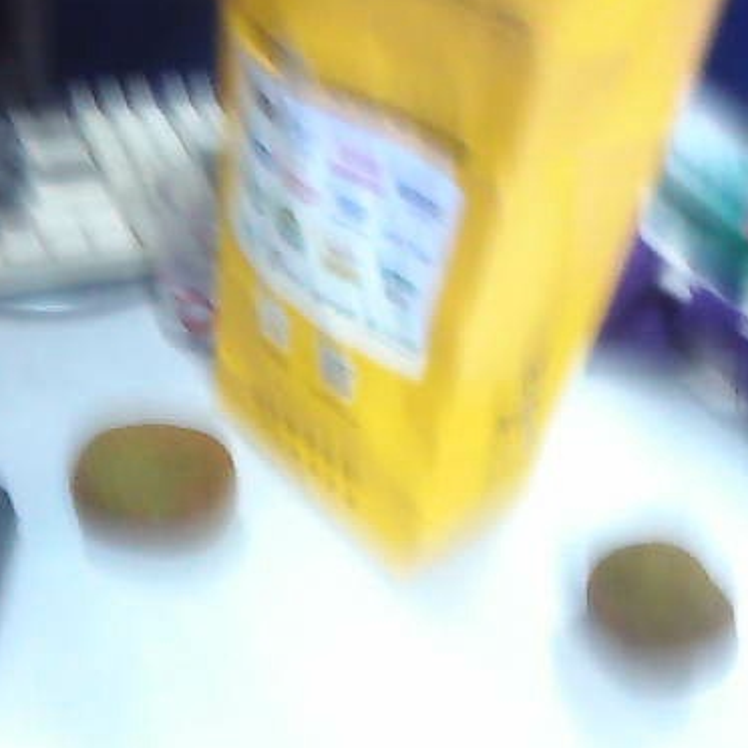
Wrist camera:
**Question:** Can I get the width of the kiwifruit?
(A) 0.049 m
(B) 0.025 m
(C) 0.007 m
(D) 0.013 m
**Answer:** (A) 0.049 m

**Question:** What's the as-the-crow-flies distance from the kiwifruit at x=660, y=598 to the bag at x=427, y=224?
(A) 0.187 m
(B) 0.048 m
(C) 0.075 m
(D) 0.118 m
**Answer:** (A) 0.187 m

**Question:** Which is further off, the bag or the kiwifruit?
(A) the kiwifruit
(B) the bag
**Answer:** (A) the kiwifruit

